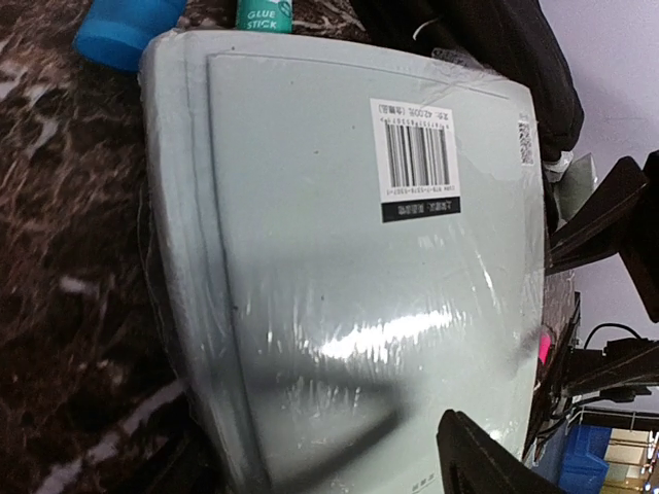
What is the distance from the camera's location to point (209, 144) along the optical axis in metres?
0.067

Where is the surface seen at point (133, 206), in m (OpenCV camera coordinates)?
(-0.050, -0.011, 0.086)

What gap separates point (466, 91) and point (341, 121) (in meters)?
0.053

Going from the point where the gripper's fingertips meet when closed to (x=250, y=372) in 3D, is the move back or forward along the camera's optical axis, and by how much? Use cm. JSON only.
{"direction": "back", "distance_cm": 1.9}

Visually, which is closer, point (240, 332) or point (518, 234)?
point (240, 332)

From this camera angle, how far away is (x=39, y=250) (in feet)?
0.225

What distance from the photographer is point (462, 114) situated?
0.331 feet

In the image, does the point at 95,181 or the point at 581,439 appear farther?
the point at 581,439

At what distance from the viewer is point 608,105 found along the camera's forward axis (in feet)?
1.476

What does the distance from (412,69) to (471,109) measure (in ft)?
0.089

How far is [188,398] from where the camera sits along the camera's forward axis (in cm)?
8.8

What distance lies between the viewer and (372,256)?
0.284ft

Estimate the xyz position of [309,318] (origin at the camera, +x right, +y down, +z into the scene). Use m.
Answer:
(-0.003, 0.016, 0.079)

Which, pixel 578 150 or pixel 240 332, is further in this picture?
pixel 578 150

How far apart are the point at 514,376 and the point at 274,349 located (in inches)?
4.72

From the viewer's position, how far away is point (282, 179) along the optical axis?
0.242 ft

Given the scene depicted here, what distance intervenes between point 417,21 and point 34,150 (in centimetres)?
16.2

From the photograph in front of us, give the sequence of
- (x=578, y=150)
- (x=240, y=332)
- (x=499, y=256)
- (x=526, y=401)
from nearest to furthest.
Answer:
(x=240, y=332) → (x=499, y=256) → (x=526, y=401) → (x=578, y=150)

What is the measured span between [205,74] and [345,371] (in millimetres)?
76

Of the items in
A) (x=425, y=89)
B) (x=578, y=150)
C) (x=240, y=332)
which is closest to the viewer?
(x=240, y=332)

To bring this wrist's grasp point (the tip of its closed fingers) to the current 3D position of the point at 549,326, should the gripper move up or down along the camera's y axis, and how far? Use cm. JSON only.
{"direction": "down", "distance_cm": 4.4}

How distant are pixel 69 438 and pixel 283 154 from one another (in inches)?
3.65

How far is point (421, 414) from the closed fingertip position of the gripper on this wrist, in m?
0.032

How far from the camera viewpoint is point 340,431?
86 mm

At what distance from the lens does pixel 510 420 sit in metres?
0.141

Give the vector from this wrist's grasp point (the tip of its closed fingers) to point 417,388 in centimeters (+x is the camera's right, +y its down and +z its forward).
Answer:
(2.7, -1.1, 0.7)

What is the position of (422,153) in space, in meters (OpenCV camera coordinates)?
(0.028, -0.026, 0.093)
